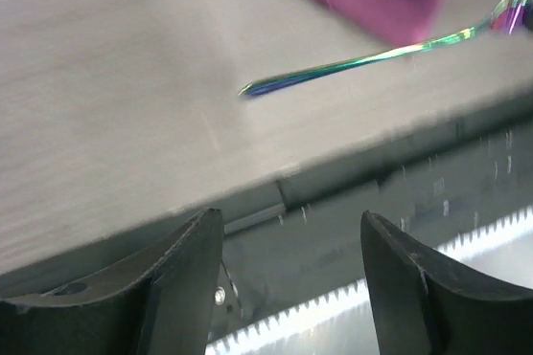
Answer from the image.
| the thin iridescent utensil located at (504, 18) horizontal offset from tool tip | right: 0.135 metres |
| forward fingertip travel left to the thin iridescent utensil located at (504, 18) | 0.145 metres |
